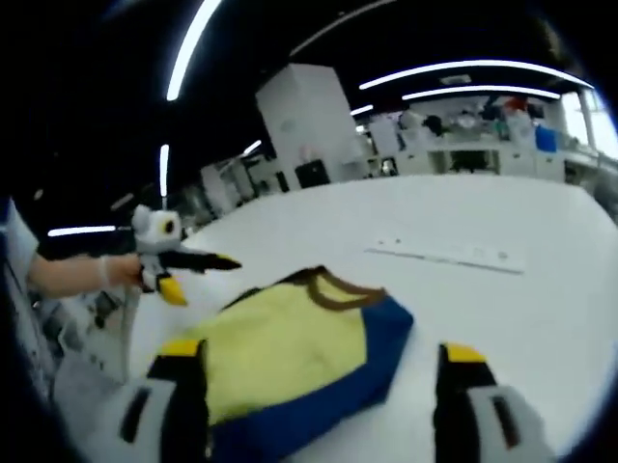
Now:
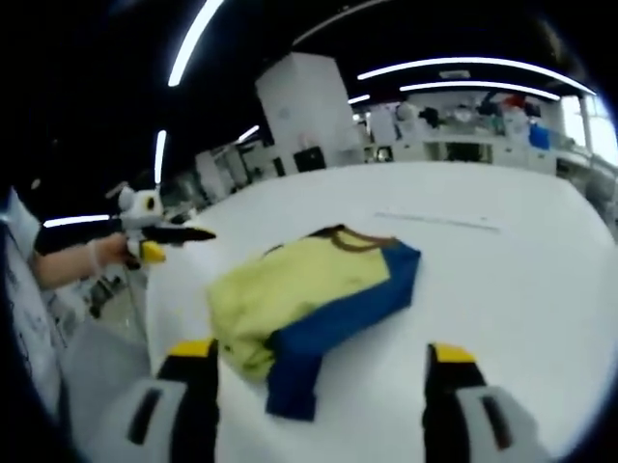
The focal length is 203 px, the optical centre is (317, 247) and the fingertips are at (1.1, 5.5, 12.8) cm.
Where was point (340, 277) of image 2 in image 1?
[314, 348]
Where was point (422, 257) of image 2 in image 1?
[416, 321]
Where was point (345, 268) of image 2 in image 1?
[321, 335]
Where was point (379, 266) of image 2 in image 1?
[359, 338]
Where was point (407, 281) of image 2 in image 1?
[391, 363]
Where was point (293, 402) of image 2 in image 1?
out of view
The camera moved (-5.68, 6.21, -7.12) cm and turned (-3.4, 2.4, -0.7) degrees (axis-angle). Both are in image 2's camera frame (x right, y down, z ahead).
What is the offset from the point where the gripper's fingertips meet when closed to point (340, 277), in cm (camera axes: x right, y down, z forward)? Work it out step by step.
Match in image 1: (314, 348)
Lens distortion: too large to triangulate
Depth by eye ≈ 30.0 cm
Right of the camera = (x - centre x) * depth / focal length = (340 - 317) * 30.0 / 203 = 3.4 cm
Down from the camera = (y - centre y) * depth / focal length = (277 - 247) * 30.0 / 203 = 4.4 cm
Offset = (right, down, depth) - fingertips = (3.4, 4.4, 30.0) - (1.1, 5.5, 12.8) = (2.3, -1.1, 17.2) cm
If I closed now, would that point be between the fingertips? no
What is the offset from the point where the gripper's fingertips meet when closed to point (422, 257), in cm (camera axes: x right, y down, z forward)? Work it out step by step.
Match in image 1: (416, 321)
Lens distortion: too large to triangulate
Depth by eye ≈ 28.9 cm
Right of the camera ≈ 16.4 cm
Down from the camera ≈ 1.4 cm
Offset = (right, down, depth) - fingertips = (16.4, 1.4, 28.9) - (1.1, 5.5, 12.8) = (15.3, -4.1, 16.1) cm
If I closed now, would that point be between the fingertips? no
